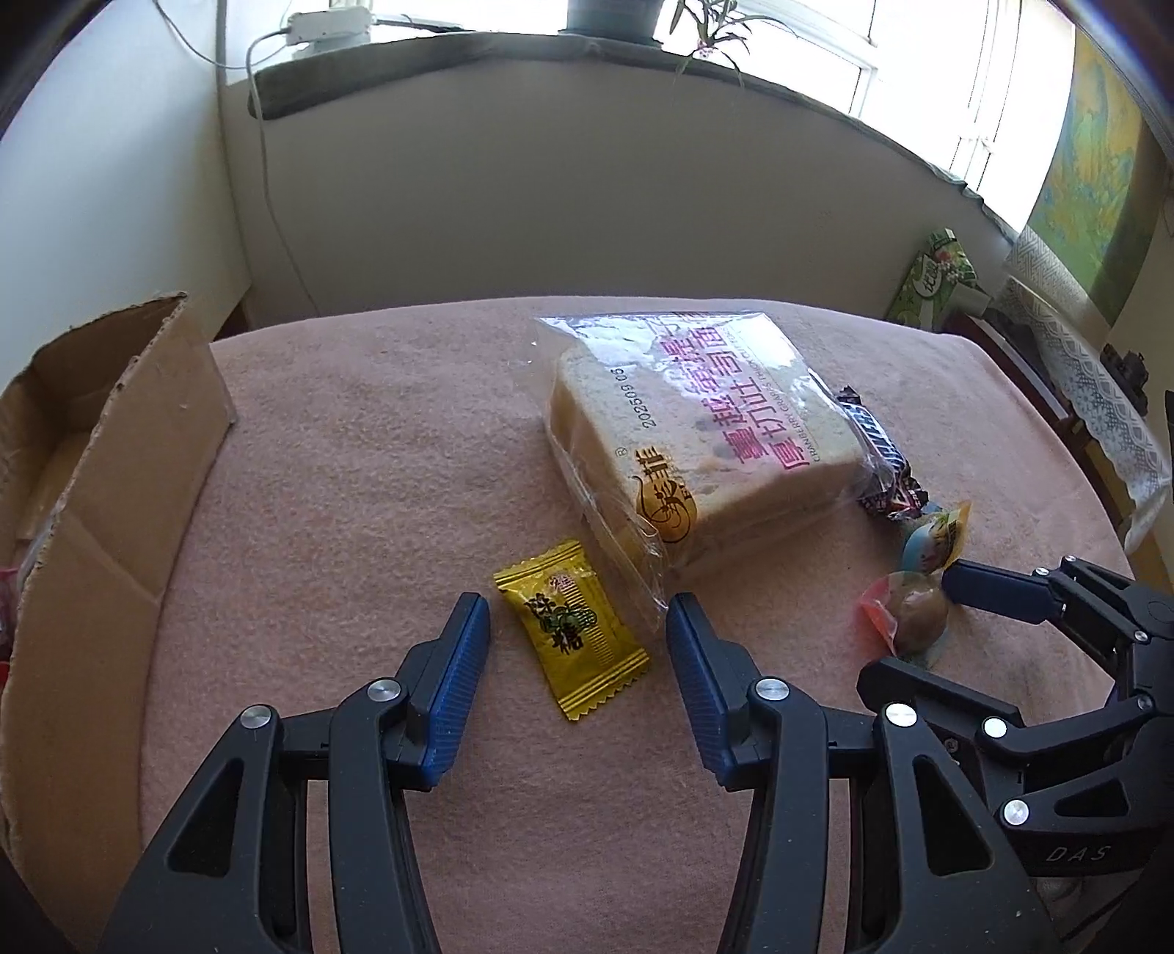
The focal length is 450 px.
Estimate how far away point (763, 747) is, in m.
0.065
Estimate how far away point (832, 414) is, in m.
0.151
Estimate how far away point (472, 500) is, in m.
0.147
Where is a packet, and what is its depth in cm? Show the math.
Location: (588, 654)
Edge pixels: (534, 647), (608, 602)
Size in pixels = sqrt((608 - 534)^2 + (647 - 602)^2) = 87 px
True size ≈ 2.3 cm
Distance from the camera = focal length * true size / size in pixels = 450 * 2.3 / 87 = 11.9 cm
